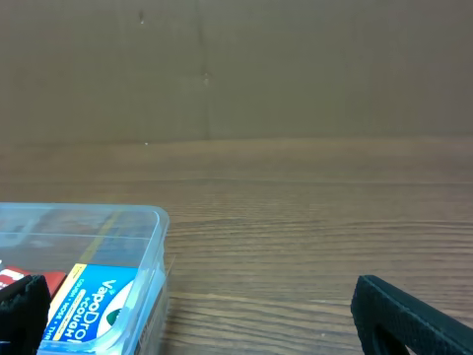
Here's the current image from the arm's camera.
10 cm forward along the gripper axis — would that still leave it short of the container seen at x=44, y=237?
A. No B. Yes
B.
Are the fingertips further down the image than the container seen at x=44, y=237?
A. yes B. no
A.
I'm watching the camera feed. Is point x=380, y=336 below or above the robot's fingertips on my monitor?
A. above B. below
B.
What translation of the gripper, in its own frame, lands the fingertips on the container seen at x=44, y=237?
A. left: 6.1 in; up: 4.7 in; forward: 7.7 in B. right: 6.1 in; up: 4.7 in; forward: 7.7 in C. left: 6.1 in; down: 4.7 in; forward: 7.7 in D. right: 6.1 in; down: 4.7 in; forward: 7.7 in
C.
